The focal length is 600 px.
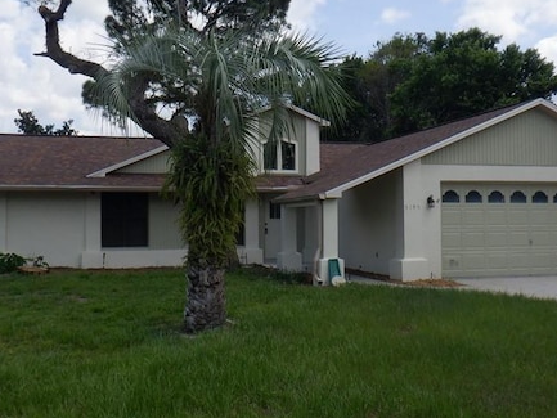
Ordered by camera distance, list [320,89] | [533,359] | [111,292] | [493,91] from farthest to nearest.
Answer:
[493,91] > [111,292] > [320,89] > [533,359]

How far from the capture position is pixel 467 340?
24.0 feet

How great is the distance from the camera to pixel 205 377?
5.78m

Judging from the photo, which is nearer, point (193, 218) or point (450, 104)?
point (193, 218)

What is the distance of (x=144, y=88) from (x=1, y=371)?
4646 millimetres

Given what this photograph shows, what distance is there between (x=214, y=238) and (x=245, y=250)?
34.9 feet

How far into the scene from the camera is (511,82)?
28553mm

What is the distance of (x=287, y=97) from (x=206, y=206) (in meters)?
1.88

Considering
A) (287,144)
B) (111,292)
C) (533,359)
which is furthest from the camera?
(287,144)

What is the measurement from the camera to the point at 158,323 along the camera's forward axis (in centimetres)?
904

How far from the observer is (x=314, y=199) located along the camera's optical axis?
45.6 feet

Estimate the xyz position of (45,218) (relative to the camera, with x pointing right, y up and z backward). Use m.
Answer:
(-6.84, -0.26, -17.54)

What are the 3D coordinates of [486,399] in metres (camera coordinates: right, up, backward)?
(1.81, -1.66, -5.30)

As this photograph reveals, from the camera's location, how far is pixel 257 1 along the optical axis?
22.0 metres

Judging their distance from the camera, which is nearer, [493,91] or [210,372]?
[210,372]

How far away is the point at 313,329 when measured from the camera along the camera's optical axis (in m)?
8.03

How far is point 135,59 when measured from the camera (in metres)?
8.11

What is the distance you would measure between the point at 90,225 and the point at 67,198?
1.04 m

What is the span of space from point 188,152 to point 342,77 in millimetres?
2574

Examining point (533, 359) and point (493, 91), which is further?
point (493, 91)

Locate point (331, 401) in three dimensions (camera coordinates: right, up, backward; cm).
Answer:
(45, -165, -519)

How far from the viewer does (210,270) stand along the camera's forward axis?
8.33 m

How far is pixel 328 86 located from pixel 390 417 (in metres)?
4.80
